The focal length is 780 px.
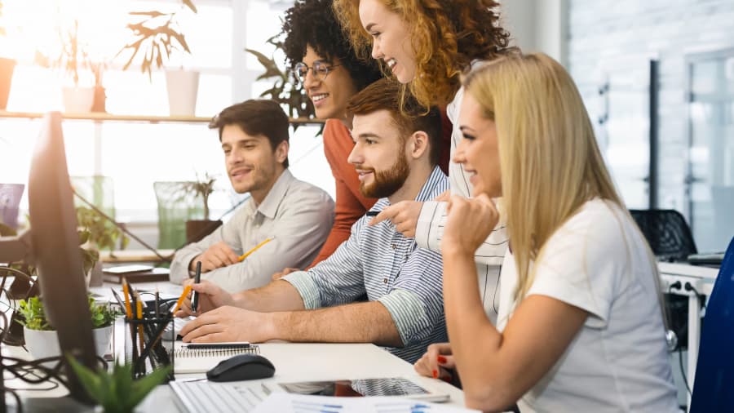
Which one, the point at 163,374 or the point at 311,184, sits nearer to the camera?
the point at 163,374

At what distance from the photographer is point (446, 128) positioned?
6.72 feet

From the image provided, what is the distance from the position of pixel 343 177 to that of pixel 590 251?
1.48m

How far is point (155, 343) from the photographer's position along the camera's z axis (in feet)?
4.37

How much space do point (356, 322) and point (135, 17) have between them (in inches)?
108

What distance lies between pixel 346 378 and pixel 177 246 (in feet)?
7.59

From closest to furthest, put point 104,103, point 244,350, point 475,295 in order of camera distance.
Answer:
point 475,295 < point 244,350 < point 104,103

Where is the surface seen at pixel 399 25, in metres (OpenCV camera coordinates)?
(0.08, -0.45, 1.95)

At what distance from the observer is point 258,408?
1025 millimetres

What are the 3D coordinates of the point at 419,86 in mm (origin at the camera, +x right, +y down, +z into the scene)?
(126, -288, 1875)

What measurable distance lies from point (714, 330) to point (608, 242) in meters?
0.32

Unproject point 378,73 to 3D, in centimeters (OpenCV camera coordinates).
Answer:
(4, -45, 264)

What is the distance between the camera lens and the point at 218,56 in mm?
8008

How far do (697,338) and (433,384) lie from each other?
1.89 m

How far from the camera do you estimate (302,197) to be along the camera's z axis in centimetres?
268

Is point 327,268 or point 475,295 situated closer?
point 475,295

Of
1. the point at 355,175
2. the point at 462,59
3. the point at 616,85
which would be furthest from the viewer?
the point at 616,85

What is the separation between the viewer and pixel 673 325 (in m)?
3.58

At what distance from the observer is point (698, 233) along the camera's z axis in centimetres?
561

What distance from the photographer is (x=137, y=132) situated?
24.0ft

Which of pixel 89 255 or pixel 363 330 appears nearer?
pixel 363 330

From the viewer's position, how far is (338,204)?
2500mm

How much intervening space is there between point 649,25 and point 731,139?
3.73 feet
